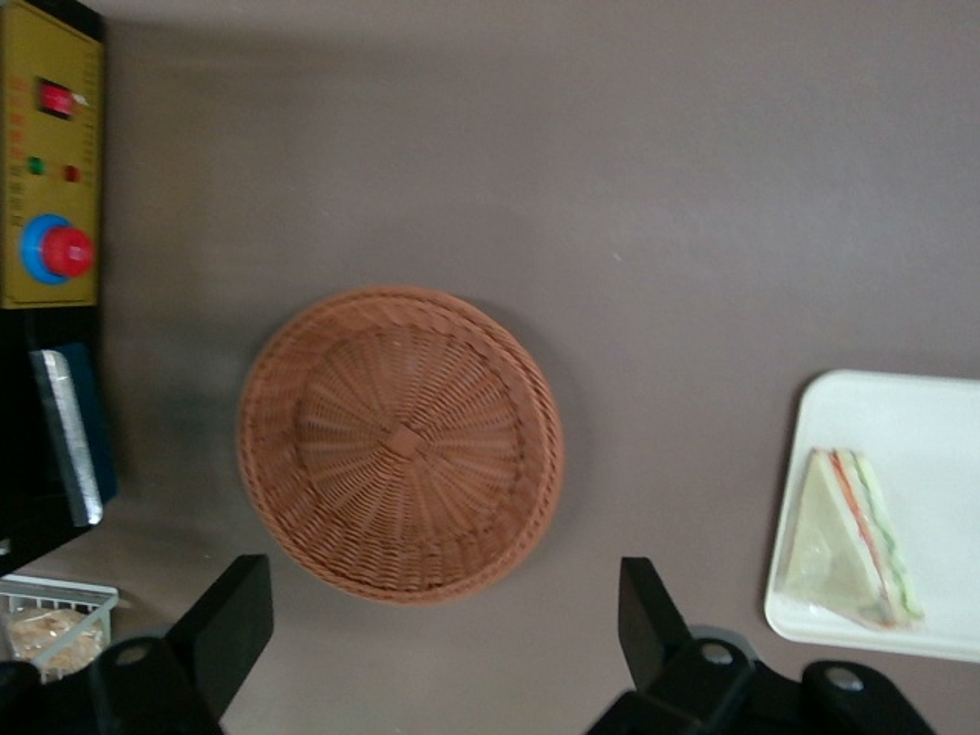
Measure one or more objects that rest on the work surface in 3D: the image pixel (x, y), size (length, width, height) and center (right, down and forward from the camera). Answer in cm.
1. brown wicker basket: [400, 444], [28.3, 28.1, 5.7], [-8.1, 7.1, 54.5] cm

